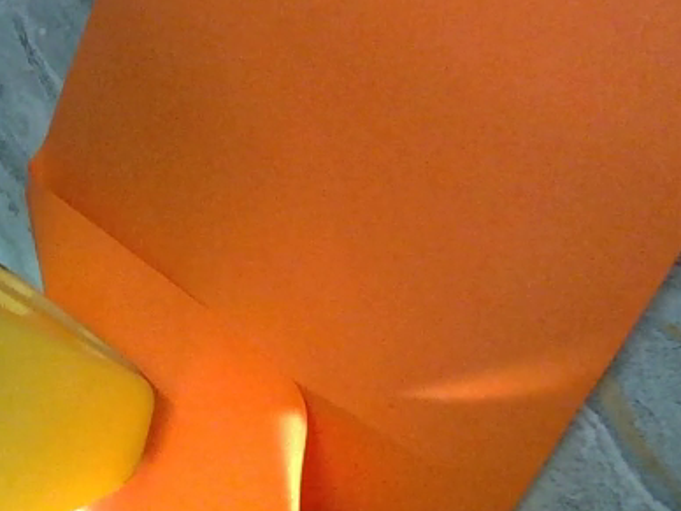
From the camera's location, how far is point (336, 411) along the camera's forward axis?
92 mm

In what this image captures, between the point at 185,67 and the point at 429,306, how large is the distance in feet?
0.175

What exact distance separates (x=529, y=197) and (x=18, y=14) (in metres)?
0.100

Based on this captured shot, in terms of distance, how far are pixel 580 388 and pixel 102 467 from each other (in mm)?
62

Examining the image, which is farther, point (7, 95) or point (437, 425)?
point (7, 95)

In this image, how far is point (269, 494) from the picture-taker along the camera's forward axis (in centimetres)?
9.3

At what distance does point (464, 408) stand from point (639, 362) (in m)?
0.020

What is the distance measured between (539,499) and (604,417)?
0.041 ft

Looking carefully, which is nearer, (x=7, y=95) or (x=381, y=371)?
(x=381, y=371)

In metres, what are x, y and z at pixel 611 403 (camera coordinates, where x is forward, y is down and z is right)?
(0.077, 0.016, 0.030)

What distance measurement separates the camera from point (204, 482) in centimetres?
9.8

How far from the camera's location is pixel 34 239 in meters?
0.122

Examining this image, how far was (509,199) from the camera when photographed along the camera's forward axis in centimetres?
8.3

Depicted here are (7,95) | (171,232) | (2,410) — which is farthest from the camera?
(7,95)

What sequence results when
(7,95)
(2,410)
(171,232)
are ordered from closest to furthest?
(2,410) < (171,232) < (7,95)

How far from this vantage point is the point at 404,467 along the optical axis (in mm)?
87

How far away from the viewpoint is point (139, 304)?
0.351 ft

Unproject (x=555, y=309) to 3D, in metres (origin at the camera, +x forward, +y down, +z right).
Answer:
(0.080, 0.006, 0.024)

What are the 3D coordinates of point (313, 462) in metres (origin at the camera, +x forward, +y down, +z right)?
(0.092, 0.028, -0.004)

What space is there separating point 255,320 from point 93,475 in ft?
0.101

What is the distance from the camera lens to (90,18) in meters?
0.116

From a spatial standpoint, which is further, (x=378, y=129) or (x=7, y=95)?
(x=7, y=95)

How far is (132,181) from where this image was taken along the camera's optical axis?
0.361ft
